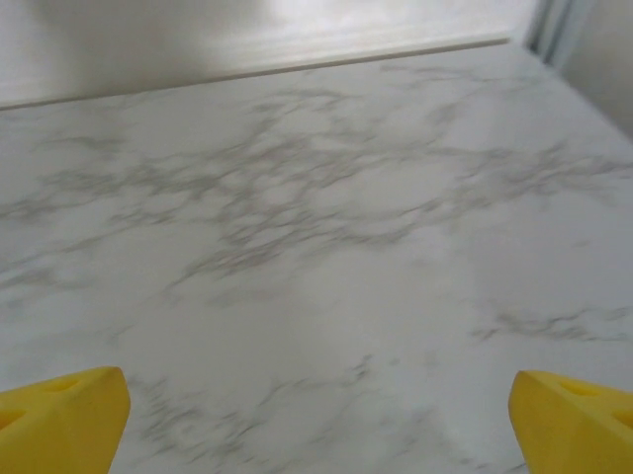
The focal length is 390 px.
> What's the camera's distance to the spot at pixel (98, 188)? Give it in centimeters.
33.1 centimeters
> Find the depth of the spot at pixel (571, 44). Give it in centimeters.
44.1 centimeters
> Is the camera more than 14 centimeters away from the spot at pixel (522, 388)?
no
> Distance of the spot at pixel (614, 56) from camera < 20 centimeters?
no
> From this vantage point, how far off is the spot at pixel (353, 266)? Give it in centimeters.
26.4 centimeters
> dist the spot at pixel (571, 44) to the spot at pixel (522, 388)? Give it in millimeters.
500 millimeters
